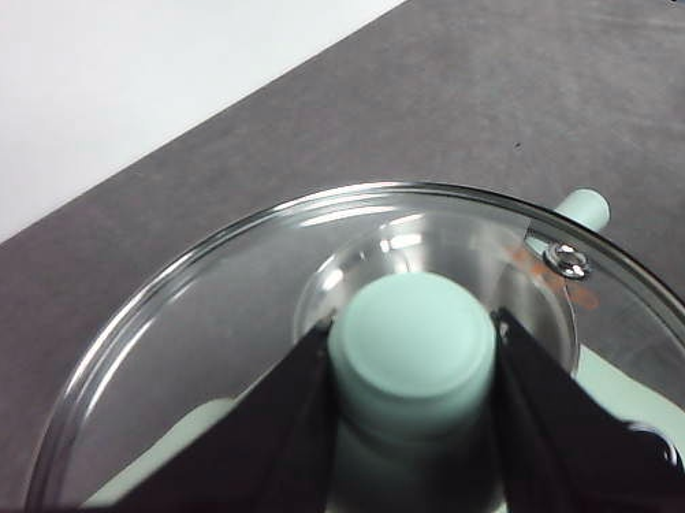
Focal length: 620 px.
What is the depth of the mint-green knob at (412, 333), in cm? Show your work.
Physical span ≈ 3.0 cm
Endpoints: (412, 272), (412, 441)
Span in pixels = 441 - 272 = 169 px
Depth = focal length · physical span / span in pixels = 620 · 3.0 / 169 = 11.0 cm
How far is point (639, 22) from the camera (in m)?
0.81
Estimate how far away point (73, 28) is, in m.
0.53
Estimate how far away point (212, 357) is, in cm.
16.8
